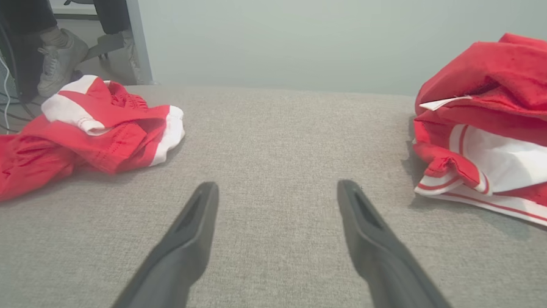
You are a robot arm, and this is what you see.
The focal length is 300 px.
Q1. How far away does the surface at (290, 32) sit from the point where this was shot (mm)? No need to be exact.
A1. About 668 mm.

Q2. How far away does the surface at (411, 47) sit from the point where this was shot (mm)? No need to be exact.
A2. About 675 mm.

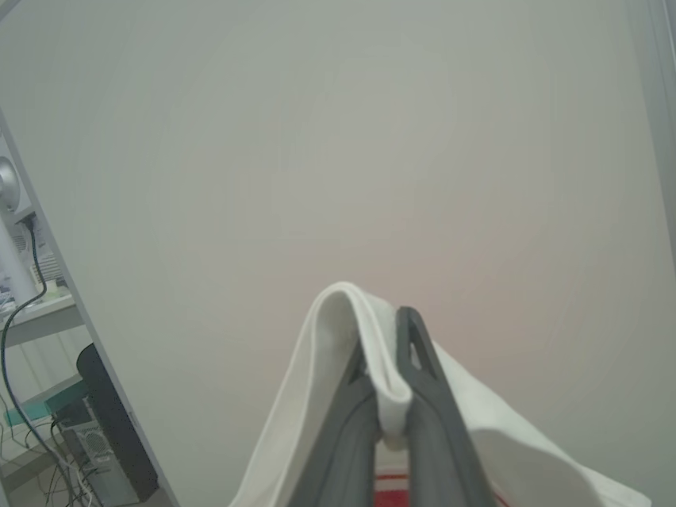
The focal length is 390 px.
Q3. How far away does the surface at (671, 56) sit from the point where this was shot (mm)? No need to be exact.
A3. About 341 mm.

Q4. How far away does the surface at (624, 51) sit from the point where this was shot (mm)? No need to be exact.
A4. About 356 mm.

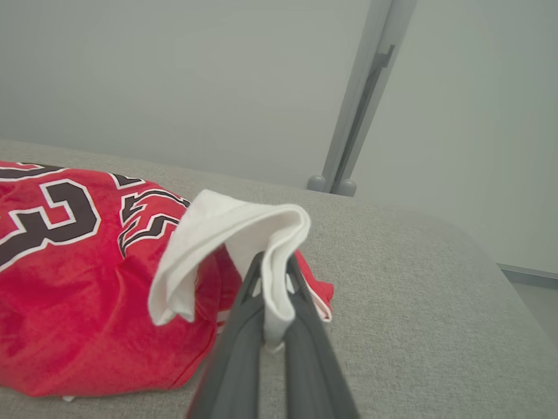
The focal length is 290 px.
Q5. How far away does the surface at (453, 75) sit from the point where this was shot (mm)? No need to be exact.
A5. About 508 mm.

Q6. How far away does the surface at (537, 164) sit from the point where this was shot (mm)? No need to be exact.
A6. About 590 mm.

